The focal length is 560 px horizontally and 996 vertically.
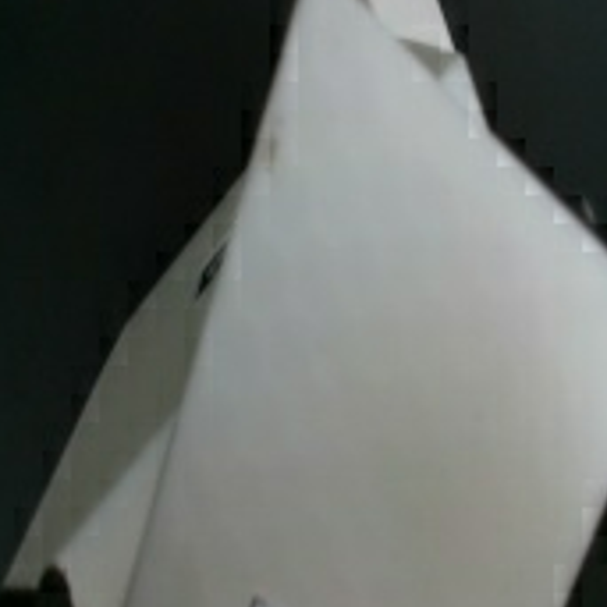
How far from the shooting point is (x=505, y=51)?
0.778ft

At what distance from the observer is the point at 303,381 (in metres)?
0.084

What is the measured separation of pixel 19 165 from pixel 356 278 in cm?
19.8

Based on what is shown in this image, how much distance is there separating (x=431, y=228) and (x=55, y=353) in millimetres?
208

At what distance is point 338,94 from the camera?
0.264ft

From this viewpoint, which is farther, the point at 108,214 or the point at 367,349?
the point at 108,214

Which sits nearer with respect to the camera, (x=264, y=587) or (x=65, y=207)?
(x=264, y=587)

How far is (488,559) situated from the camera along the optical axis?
87 mm

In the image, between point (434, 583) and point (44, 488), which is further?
point (44, 488)

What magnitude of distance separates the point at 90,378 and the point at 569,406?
0.695ft

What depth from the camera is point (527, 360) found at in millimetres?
85

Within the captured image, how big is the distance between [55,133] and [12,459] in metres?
0.084

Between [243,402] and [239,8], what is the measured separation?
6.45 inches

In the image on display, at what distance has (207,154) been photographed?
0.238m

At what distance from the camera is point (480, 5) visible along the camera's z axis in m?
0.235

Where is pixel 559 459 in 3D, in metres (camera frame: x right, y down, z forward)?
(0.040, 0.014, 0.086)

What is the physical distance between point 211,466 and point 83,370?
18.6 centimetres

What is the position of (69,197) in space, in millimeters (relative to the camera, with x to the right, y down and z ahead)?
(-96, -25, 238)

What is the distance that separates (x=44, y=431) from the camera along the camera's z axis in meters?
0.252

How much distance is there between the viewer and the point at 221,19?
0.754 feet

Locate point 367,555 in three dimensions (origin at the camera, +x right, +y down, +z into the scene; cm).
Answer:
(0.9, 2.1, 8.2)
